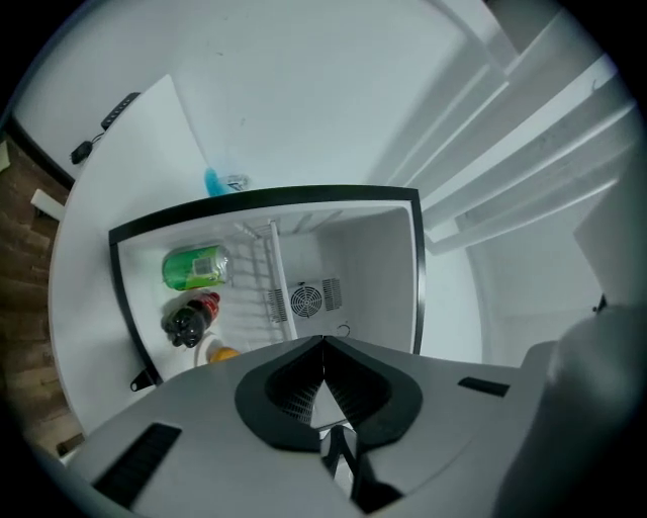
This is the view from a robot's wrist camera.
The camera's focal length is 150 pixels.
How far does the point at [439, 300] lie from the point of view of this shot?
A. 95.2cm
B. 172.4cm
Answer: A. 95.2cm
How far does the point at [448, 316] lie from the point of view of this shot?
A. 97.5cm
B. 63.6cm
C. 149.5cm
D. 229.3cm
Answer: A. 97.5cm
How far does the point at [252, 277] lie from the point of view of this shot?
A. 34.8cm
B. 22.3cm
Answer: A. 34.8cm
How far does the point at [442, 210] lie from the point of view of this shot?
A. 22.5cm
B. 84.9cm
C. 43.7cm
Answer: B. 84.9cm
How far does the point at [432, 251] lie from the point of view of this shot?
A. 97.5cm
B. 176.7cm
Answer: A. 97.5cm
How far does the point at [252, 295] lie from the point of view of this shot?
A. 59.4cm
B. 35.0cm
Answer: B. 35.0cm
